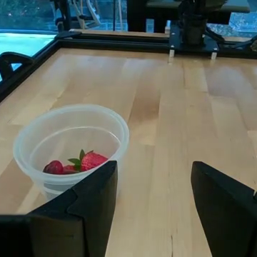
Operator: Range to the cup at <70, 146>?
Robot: 0.277 m
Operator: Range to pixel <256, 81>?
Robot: 0.497 m
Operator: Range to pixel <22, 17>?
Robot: 2.977 m
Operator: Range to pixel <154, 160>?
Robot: 0.314 m
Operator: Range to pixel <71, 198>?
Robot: 0.068 m
